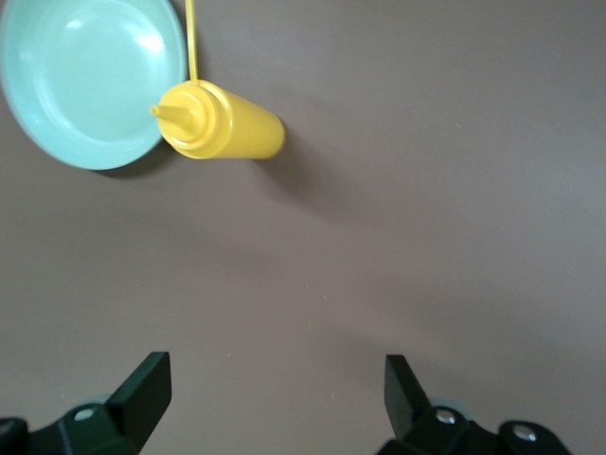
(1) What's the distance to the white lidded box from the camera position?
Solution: Can't see any white lidded box.
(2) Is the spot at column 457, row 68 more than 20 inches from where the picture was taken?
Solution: No.
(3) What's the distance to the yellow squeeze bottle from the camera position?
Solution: 9 inches.
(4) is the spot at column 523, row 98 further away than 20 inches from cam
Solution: No.
